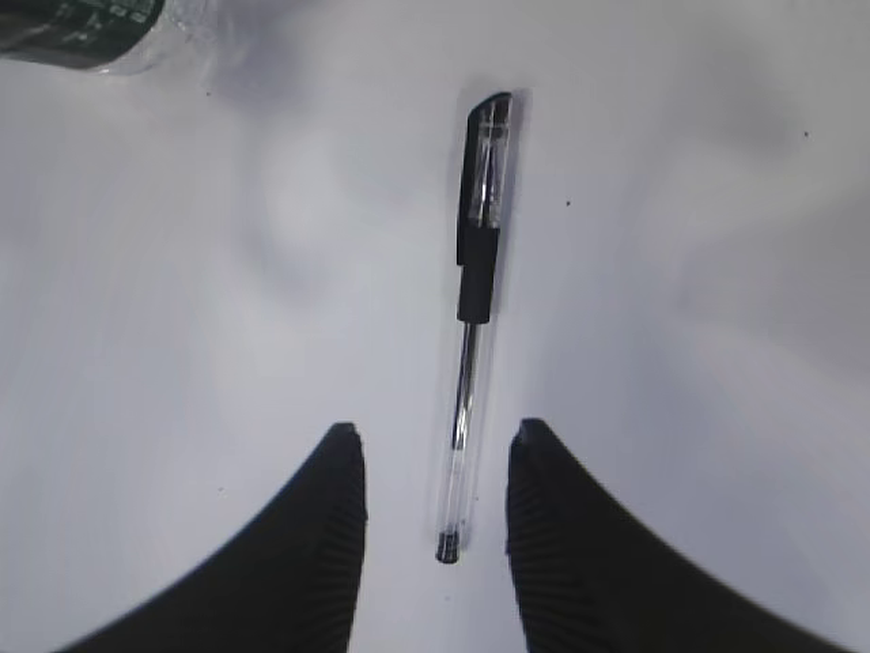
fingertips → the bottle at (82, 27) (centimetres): 14
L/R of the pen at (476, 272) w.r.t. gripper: right
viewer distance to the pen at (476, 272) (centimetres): 20
